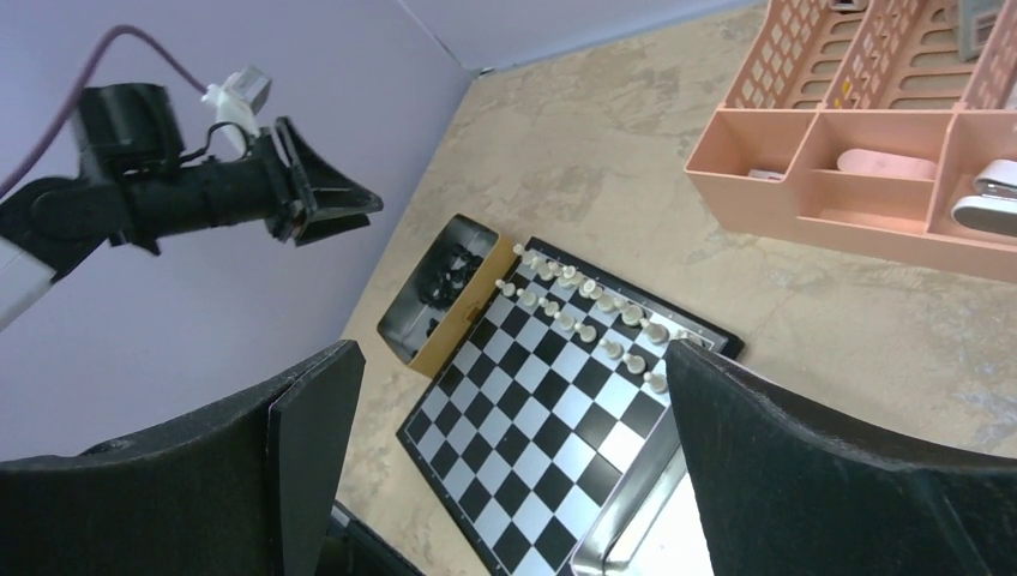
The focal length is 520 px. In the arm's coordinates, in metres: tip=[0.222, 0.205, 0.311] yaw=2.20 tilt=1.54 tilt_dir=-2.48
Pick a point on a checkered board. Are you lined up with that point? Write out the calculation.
Checkered board: pixel (535, 417)
Where the gripper would land if it went straight down: (792, 529)
Gap right in the picture ≈ -0.192 m
Gap up in the picture ≈ 0.122 m
Picture right, in the arm's axes = (cos(yaw), sin(yaw)) = (cos(2.20), sin(2.20)) = (-0.589, 0.808)
Picture up, in the arm's axes = (-sin(yaw), cos(yaw)) = (-0.808, -0.589)
Move = gap right × picture right + gap up × picture up = -0.192 × (-0.589, 0.808) + 0.122 × (-0.808, -0.589) = (0.015, -0.227) m
Goal = tip + move = (0.222, 0.205) + (0.015, -0.227) = (0.237, -0.022) m
Length of the move = √(0.015² + (-0.227)²) = 0.227 m
Lined up (within 0.02 m)? 0.227 ≥ 0.02, so no
